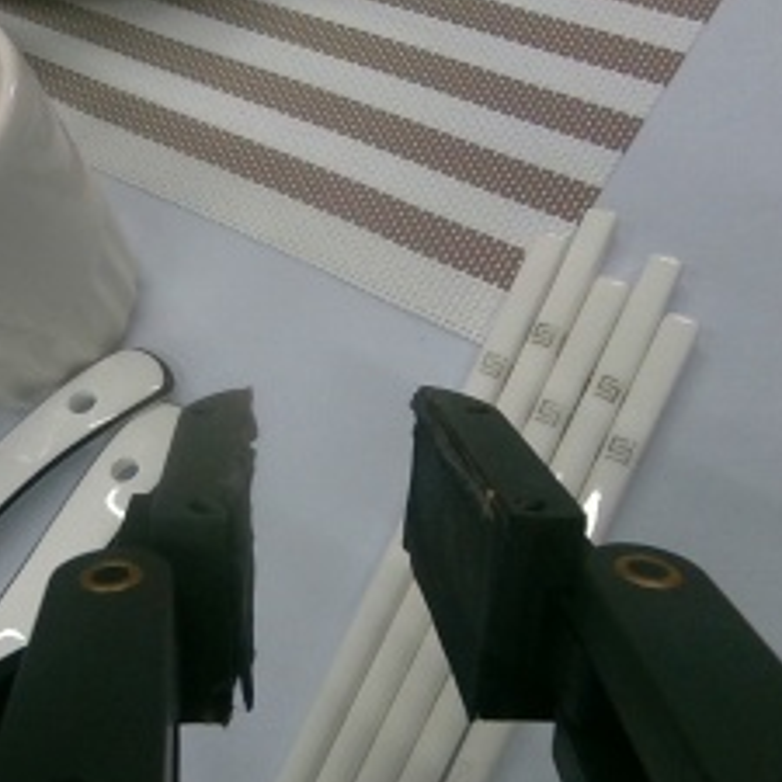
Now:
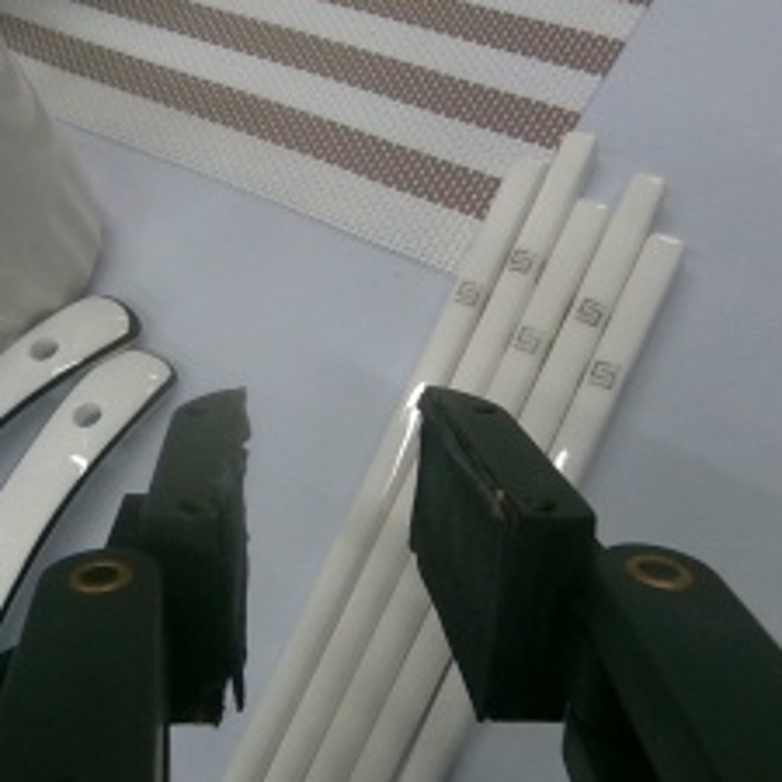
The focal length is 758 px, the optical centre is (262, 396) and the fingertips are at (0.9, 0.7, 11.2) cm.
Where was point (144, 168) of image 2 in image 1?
[176, 221]
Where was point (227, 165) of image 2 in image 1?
[258, 222]
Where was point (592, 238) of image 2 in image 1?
[611, 314]
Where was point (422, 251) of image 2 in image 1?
[447, 318]
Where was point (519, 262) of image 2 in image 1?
[541, 335]
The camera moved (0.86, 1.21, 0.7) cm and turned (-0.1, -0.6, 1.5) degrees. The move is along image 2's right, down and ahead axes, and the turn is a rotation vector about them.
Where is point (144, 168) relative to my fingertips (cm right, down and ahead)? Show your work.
In image 1: (176, 221)
Lens distortion: small
Without the rotation = (176, 221) rotated by (0.1, 0.6, -1.5) degrees = (179, 222)
Parallax in y = 222 − 168 = 54 px
Pixels from centre = 222 − 396 = -174 px
Depth = (focal length × move down − pixels from centre × move ahead) / parallax = (758 × 1.21 − (-174) × 0.7) / 54 = (917.18 − (-121.8)) / 54 = 1038.98 / 54 = 19.2 cm
Right of the camera = (x − centre x) × depth / focal length = (144 − 262) × 19.2 / 758 = -3.0 cm
Down from the camera = (y − centre y) × depth / focal length = (168 − 396) × 19.2 / 758 = -5.8 cm
From the fingertips = (right, down, depth) − fingertips = (-3.0, -5.8, 19.2) − (0.9, 0.7, 11.2) = (-3.9, -6.5, 8.0) cm
Between the fingers? no
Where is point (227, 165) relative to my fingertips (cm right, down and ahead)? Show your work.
In image 1: (258, 222)
Lens distortion: small
Without the rotation = (258, 222) rotated by (0.1, 0.6, -1.5) degrees = (261, 221)
Parallax in y = 221 − 165 = 56 px
Pixels from centre = 221 − 396 = -175 px
Depth = (focal length × move down − pixels from centre × move ahead) / parallax = (758 × 1.21 − (-175) × 0.7) / 56 = (917.18 − (-122.5)) / 56 = 1039.68 / 56 = 18.6 cm
Right of the camera = (x − centre x) × depth / focal length = (227 − 262) × 18.6 / 758 = -0.9 cm
Down from the camera = (y − centre y) × depth / focal length = (165 − 396) × 18.6 / 758 = -5.7 cm
From the fingertips = (right, down, depth) − fingertips = (-0.9, -5.7, 18.6) − (0.9, 0.7, 11.2) = (-1.8, -6.4, 7.4) cm
Between the fingers? no
